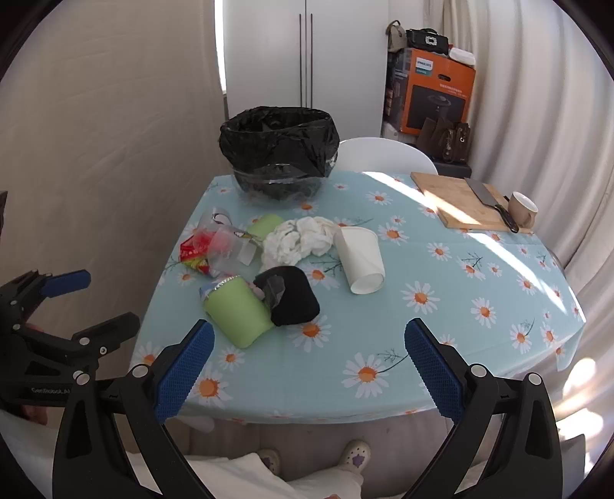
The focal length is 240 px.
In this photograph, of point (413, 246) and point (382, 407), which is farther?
point (413, 246)

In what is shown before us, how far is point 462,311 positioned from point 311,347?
0.253 metres

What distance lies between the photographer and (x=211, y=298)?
0.942 feet

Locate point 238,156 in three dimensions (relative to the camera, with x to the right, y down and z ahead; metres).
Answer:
(-0.129, -0.190, 0.415)

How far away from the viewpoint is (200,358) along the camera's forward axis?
0.094 meters

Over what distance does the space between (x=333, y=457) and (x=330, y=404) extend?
0.744 meters

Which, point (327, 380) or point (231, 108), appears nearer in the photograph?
point (327, 380)

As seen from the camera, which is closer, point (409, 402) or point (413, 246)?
point (409, 402)

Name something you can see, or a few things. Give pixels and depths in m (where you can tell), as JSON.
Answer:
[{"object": "table", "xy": [455, 320], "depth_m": 0.308}, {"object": "clear bin", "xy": [279, 153]}, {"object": "mug", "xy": [522, 209]}, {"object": "black wad", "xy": [291, 295], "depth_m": 0.283}, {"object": "wooden cutting board", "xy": [453, 200], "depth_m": 0.529}, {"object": "white paper cup", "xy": [360, 259], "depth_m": 0.330}]

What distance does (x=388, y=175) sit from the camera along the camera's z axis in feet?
2.089

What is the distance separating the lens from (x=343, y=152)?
697 millimetres

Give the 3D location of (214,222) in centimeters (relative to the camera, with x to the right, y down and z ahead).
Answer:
(-14.5, -5.2, 35.4)

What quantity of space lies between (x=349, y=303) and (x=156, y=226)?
65.0 centimetres

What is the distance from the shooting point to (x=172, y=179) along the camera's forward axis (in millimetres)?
730

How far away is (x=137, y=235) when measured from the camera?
1.811 feet

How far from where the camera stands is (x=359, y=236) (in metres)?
0.354

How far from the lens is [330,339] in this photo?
30.0cm

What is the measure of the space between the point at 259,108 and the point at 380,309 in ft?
1.755
